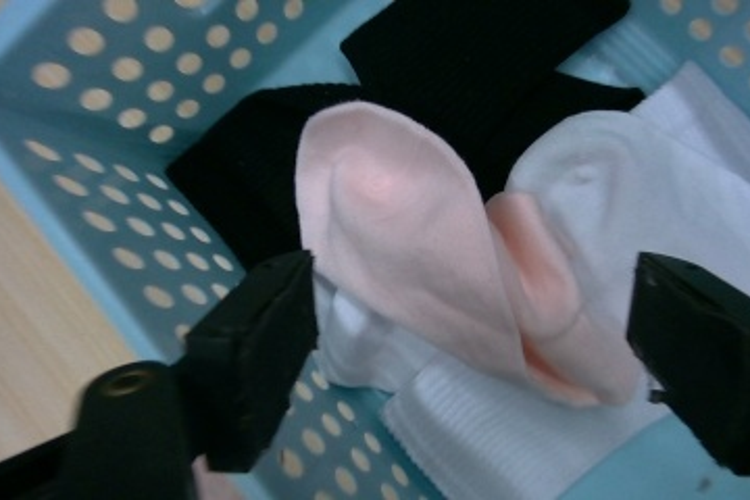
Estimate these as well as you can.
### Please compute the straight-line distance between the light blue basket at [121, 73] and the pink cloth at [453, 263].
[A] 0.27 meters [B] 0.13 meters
[B] 0.13 meters

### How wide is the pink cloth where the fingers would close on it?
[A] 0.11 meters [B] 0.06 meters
[B] 0.06 meters

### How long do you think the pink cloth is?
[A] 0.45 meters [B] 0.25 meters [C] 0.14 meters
[C] 0.14 meters

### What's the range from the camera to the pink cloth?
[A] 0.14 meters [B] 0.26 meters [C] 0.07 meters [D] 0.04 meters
[A] 0.14 meters

